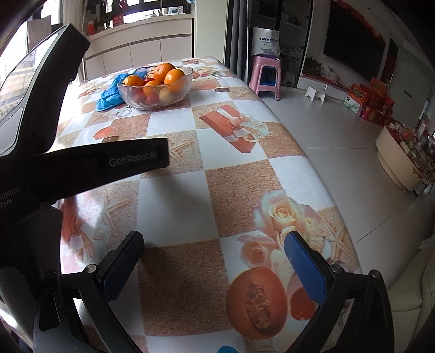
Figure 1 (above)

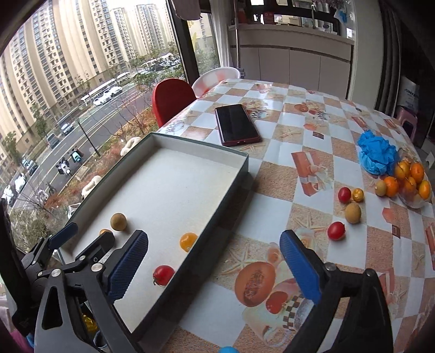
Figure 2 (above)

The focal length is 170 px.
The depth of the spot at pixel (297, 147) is 274 mm.
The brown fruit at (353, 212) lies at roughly 157 mm from the camera.
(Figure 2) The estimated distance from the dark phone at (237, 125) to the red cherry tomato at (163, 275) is 301 mm.
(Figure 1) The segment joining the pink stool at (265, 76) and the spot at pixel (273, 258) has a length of 1780 mm.
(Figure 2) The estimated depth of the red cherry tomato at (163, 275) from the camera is 151 mm.
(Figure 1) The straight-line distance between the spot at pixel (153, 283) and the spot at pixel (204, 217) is 62 mm.
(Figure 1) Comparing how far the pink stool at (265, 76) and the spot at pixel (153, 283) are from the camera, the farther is the pink stool at (265, 76).
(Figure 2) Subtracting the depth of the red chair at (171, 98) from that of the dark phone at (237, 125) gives -543 mm.
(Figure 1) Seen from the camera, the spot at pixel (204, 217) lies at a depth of 125 mm.
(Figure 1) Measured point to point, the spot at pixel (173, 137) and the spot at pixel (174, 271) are 142 mm apart.
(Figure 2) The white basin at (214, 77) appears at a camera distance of 1170 mm.
